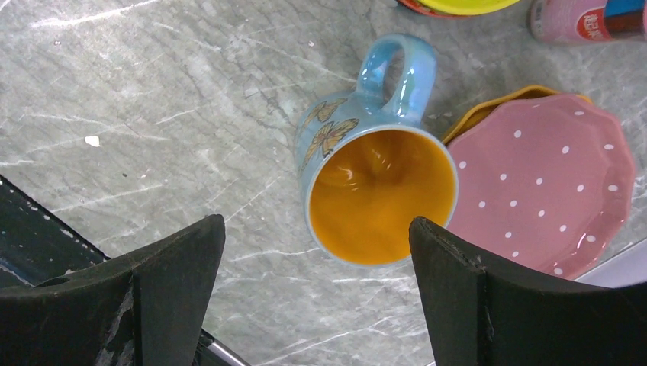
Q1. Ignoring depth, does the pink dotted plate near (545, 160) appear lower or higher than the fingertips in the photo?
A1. Higher

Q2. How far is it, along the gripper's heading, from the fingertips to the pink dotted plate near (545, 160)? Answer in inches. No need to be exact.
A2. 5

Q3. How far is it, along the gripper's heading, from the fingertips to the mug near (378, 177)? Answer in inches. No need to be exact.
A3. 4

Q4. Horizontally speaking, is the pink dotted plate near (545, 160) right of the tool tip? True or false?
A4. True

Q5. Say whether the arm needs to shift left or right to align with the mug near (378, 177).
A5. right

